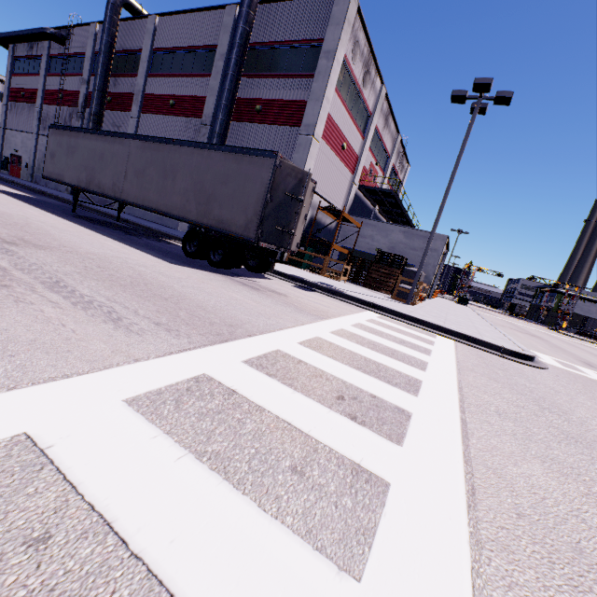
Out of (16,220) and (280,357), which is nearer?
(280,357)

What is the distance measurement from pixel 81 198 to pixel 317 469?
34.4 meters

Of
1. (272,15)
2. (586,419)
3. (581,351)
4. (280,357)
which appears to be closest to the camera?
(280,357)

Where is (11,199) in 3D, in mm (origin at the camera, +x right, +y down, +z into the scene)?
(-12590, -4360, 13102)

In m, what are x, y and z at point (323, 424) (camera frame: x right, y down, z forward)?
(0.22, 1.12, 2.65)

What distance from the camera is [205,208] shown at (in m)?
10.4

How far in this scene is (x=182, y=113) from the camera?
21.7 metres

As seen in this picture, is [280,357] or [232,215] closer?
[280,357]

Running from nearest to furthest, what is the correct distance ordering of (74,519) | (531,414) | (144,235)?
(74,519), (531,414), (144,235)

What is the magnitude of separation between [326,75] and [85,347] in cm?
1902

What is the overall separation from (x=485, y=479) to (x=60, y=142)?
21169 mm

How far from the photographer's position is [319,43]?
663 inches

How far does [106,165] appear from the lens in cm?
1334

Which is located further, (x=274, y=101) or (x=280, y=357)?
(x=274, y=101)

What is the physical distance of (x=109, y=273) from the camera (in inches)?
220

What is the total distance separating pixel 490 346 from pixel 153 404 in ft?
33.4

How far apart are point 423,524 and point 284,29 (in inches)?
935

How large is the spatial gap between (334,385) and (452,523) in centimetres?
175

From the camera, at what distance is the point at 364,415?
3.03 metres

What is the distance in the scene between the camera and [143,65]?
915 inches

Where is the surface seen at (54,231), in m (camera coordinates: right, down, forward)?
(-6.74, -1.84, 8.24)

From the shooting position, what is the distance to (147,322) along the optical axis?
12.5ft

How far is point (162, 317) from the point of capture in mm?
4125
